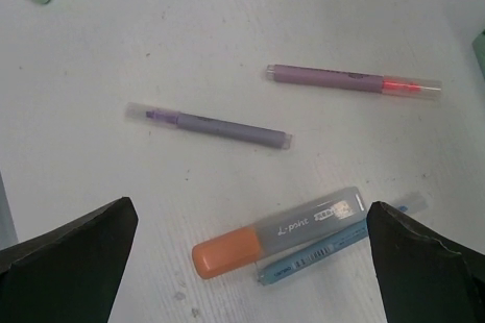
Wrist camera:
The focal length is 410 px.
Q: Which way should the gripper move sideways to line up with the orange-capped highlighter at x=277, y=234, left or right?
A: right
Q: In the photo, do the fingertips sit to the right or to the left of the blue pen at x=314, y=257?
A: left
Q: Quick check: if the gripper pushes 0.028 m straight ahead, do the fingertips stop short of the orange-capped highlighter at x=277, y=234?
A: yes
